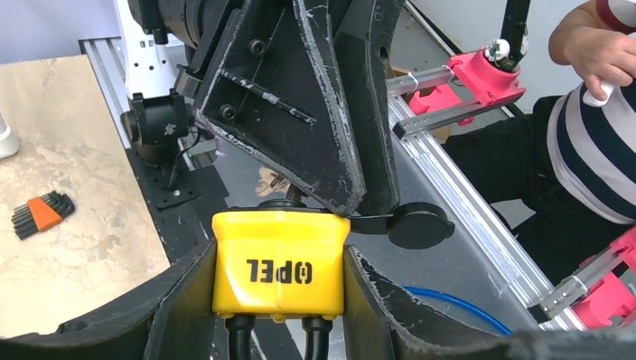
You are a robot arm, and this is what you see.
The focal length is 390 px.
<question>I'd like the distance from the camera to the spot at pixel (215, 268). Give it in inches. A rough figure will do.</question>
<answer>About 5 inches.</answer>
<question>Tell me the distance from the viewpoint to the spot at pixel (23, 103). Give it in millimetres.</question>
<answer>Depth: 614 millimetres.</answer>
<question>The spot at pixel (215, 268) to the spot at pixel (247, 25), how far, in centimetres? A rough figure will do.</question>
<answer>The distance is about 9 centimetres.</answer>
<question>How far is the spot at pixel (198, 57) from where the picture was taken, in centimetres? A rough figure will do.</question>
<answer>Close to 17 centimetres.</answer>
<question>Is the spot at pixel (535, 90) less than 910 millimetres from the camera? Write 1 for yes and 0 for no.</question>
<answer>0</answer>
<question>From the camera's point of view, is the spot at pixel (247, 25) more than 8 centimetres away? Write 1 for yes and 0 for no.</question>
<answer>1</answer>
